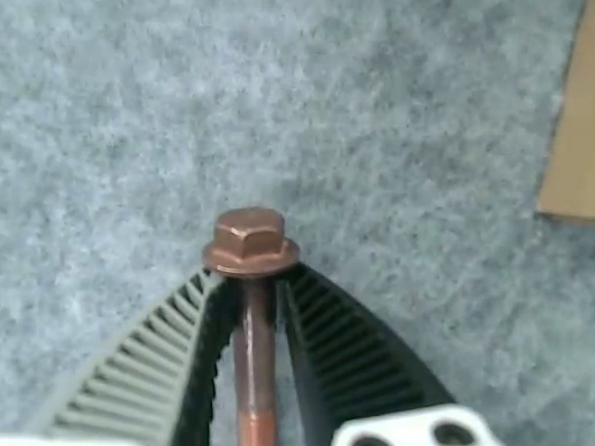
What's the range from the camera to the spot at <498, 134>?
It's roughly 13.0 centimetres from the lens.

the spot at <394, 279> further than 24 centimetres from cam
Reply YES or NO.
NO

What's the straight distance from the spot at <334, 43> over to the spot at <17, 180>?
Just about 8.3 centimetres.

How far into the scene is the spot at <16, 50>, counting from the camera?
Around 12.2 centimetres.

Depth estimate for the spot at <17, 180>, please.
12.4 centimetres.

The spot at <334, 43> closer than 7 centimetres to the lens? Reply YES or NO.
NO

